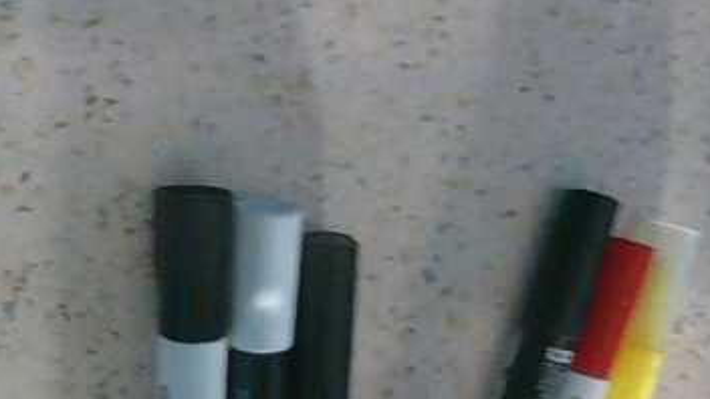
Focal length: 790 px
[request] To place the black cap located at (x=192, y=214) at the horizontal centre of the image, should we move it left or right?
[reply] Right
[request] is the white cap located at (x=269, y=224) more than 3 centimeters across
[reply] No
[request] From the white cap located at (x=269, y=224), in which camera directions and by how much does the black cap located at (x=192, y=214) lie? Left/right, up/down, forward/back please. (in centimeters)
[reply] 1.5 centimeters to the left, 0.2 centimeters up, 0.8 centimeters back
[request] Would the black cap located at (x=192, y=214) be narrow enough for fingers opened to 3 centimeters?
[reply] Yes
